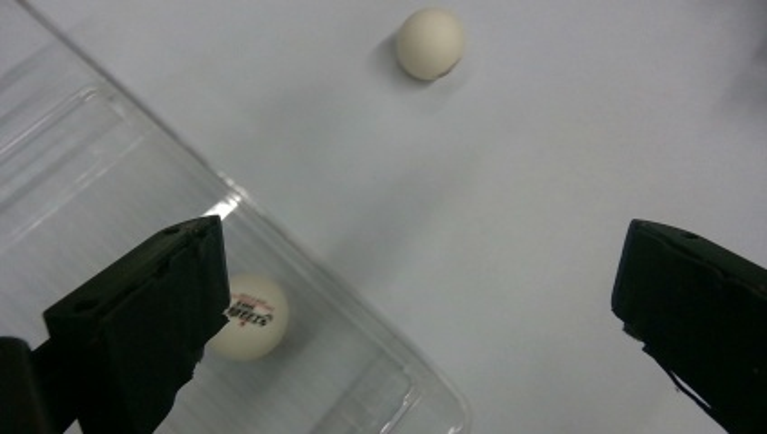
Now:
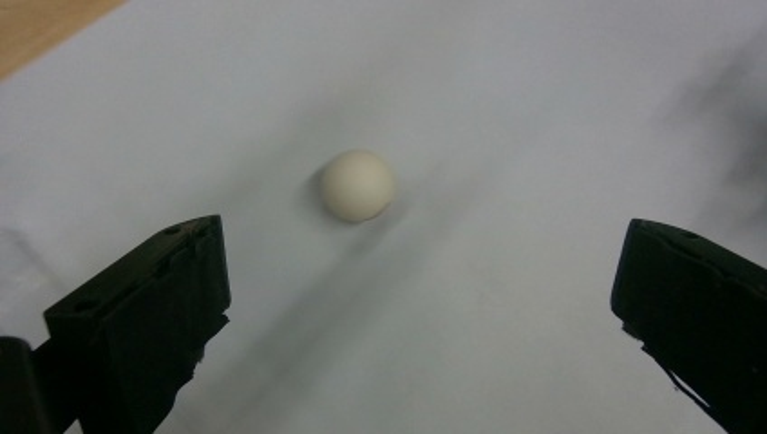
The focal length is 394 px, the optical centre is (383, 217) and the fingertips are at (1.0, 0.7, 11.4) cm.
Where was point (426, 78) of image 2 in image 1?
out of view
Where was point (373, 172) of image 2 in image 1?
[448, 25]
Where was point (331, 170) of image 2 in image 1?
[407, 27]
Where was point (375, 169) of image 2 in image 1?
[449, 22]
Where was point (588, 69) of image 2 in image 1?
out of view
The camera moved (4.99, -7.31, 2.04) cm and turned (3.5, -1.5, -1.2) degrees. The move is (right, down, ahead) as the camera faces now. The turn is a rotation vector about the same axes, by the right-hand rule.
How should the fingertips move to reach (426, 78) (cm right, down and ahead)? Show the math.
Same point in image 1: out of view, so can't triangulate
Depth: about 26.5 cm
Right of the camera = (x - centre x) * depth / focal length = (426 - 383) * 26.5 / 394 = 2.9 cm
Down from the camera = (y - centre y) * depth / focal length = (78 - 217) * 26.5 / 394 = -9.3 cm
From the fingertips = (right, down, depth) - fingertips = (2.9, -9.3, 26.5) - (1.0, 0.7, 11.4) = (1.9, -10.0, 15.1) cm
Is that point where the fingertips would close? no
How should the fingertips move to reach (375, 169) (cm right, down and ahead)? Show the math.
Same point in image 1: (449, 22)
Lens distortion: small
Without the rotation = (449, 22) rotated by (-3.5, 1.5, 1.2) degrees = (461, 52)
Disparity in y = 52 - 169 = -117 px
Pixels from centre = 52 - 217 = -165 px
Depth = (focal length * move down - pixels from centre * move ahead) / disparity = (394 * (-7.31) - (-165) * 2.04) / (-117) = (-2880.14 - (-336.6)) / (-117) = -2543.54 / (-117) = 21.7 cm
Right of the camera = (x - centre x) * depth / focal length = (375 - 383) * 21.7 / 394 = -0.4 cm
Down from the camera = (y - centre y) * depth / focal length = (169 - 217) * 21.7 / 394 = -2.6 cm
From the fingertips = (right, down, depth) - fingertips = (-0.4, -2.6, 21.7) - (1.0, 0.7, 11.4) = (-1.4, -3.3, 10.3) cm
Is that point where the fingertips would close? no
